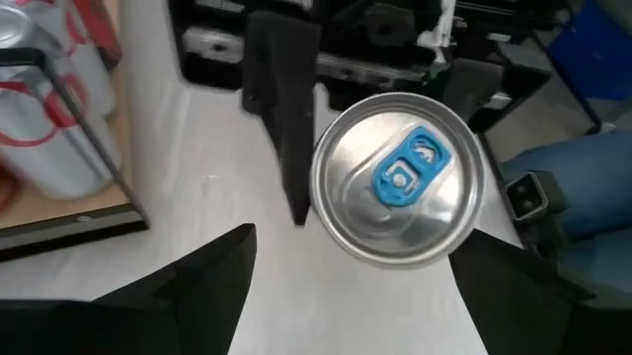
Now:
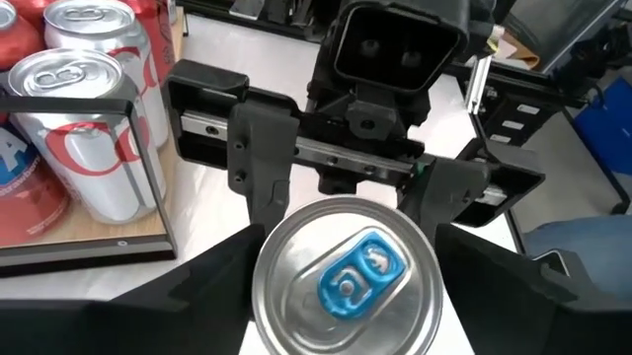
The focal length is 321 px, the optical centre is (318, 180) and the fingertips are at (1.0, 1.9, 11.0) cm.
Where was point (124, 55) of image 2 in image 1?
[37, 6]
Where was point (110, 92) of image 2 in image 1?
[15, 43]
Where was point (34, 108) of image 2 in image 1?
out of view
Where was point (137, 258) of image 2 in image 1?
[105, 233]
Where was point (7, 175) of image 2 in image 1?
out of view
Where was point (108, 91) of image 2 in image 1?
[13, 43]
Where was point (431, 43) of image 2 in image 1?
out of view
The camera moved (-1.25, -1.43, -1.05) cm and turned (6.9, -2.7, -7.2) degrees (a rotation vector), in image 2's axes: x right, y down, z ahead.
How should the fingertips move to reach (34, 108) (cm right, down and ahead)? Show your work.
Match in image 1: out of view, so can't triangulate
Depth ≈ 14.7 cm
Right of the camera ≈ -13.2 cm
Down from the camera ≈ -3.4 cm
From the fingertips = (right, down, depth) - fingertips = (-13.2, -3.4, 14.7) - (1.0, 1.9, 11.0) = (-14.2, -5.3, 3.7) cm
Between the fingers? no
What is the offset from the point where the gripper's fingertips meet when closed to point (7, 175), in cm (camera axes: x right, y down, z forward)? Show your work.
Match in image 1: out of view, so can't triangulate
Depth ≈ 18.9 cm
Right of the camera ≈ -18.6 cm
Down from the camera ≈ -0.4 cm
From the fingertips = (right, down, depth) - fingertips = (-18.6, -0.4, 18.9) - (1.0, 1.9, 11.0) = (-19.6, -2.3, 7.9) cm
Between the fingers? no
